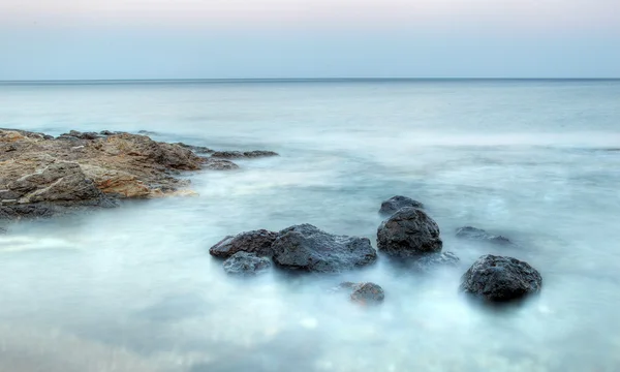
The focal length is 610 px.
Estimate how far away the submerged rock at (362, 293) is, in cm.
520.7
